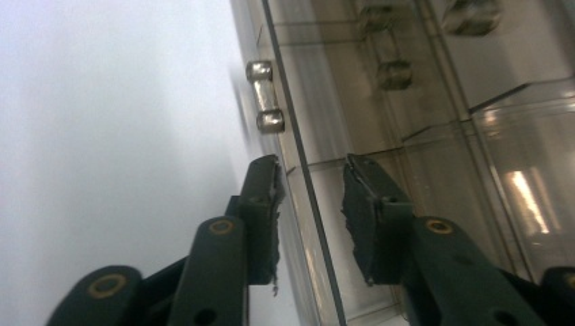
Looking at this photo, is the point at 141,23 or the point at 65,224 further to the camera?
the point at 141,23

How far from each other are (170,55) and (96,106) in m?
0.043

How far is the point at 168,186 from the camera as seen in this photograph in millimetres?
136

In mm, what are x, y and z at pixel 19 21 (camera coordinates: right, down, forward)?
(-123, -65, 135)

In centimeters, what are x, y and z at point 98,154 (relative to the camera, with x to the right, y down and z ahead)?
(-8.5, -0.4, 13.1)

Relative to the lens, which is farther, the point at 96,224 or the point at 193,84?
the point at 193,84

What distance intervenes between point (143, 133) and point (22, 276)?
0.073 metres

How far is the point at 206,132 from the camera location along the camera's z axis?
14.5 centimetres

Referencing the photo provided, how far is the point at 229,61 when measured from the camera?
15.6cm

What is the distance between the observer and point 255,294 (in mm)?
126

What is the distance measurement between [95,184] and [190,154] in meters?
0.042

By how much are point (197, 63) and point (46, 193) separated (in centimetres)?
8.9

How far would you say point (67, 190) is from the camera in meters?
0.126

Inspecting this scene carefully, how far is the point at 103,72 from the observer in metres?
0.139

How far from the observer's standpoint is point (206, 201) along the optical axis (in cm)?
13.9

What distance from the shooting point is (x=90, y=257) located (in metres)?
0.123

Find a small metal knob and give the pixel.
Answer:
[265, 105]
